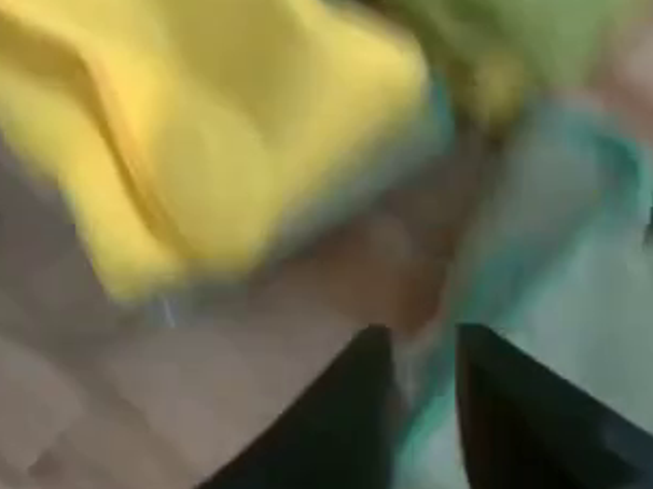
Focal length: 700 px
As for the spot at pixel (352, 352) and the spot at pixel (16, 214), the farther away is the spot at pixel (16, 214).
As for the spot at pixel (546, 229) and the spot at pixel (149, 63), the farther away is the spot at pixel (546, 229).
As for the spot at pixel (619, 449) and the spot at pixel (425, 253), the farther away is the spot at pixel (425, 253).
